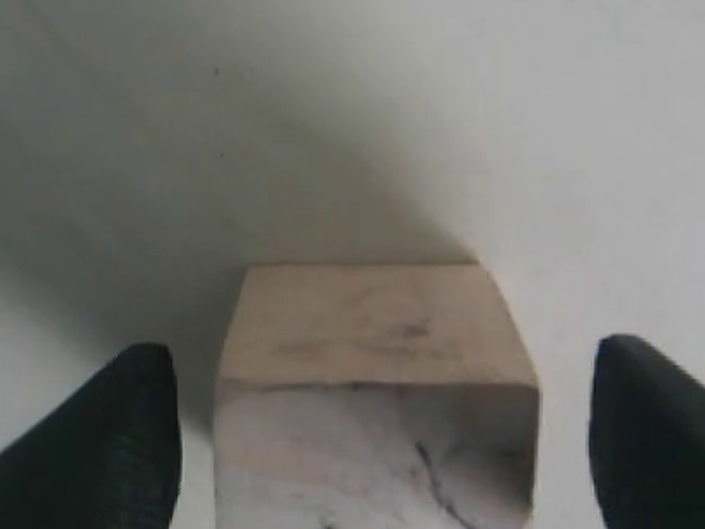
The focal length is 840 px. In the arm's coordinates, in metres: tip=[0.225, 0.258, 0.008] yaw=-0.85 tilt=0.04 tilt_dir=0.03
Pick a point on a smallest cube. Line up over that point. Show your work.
Smallest cube: at (378, 406)
Where the gripper would land: (386, 406)
Error right in the image ~ -0.001 m
Error up in the image ~ 0.011 m
Image right, in the arm's axes = (cos(yaw), sin(yaw)) = (cos(-0.85), sin(-0.85)) = (0.660, -0.751)
Image up, in the arm's axes = (-sin(yaw), cos(yaw)) = (0.751, 0.660)
Move = error right * image right + error up * image up = -0.001 * (0.660, -0.751) + 0.011 * (0.751, 0.660) = (0.008, 0.008) m
Target = tip + move = (0.225, 0.258) + (0.008, 0.008) = (0.233, 0.266) m
Length of the move = sqrt(0.008**2 + 0.008**2) = 0.011 m
Lined up before moving (within 0.02 m)? 0.011 < 0.02, so yes
